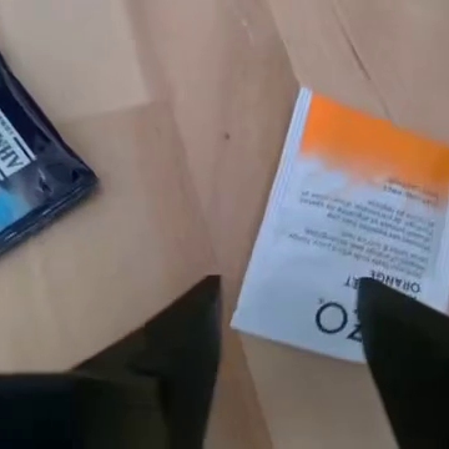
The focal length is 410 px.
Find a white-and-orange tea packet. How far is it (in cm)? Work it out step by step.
Pixel: (361, 211)
Opposite edges: (327, 355), (395, 128)
Apparent size = √((395 - 327)² + (355 - 128)²) = 237 px
Actual size ≈ 8.3 cm
Distance = focal length × actual size / apparent size = 410 × 8.3 / 237 = 14.4 cm
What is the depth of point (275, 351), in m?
0.123
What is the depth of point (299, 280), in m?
0.128
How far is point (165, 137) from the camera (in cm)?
13.3
